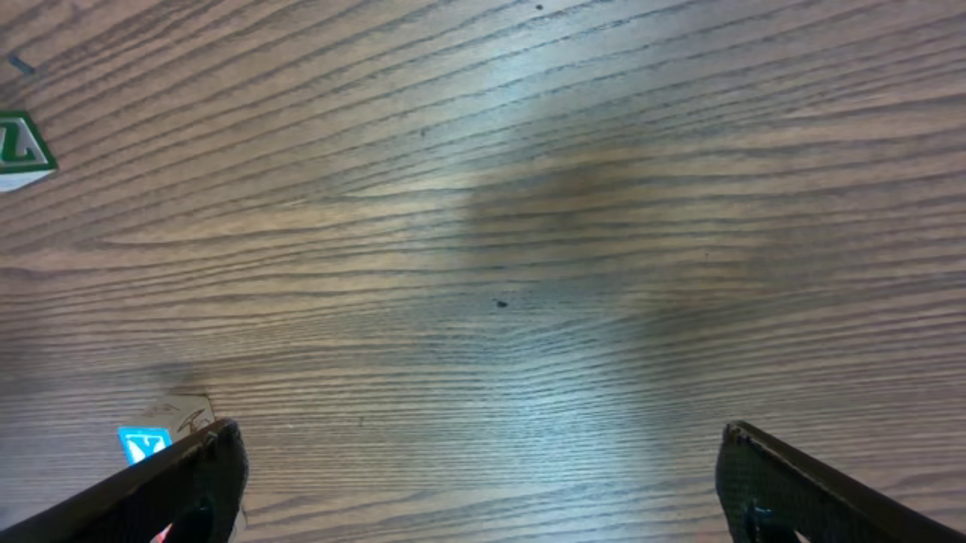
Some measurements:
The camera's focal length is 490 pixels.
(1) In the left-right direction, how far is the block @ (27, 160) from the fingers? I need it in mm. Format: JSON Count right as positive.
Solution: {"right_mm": -216}
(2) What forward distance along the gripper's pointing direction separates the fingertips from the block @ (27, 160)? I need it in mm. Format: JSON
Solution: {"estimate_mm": 158}
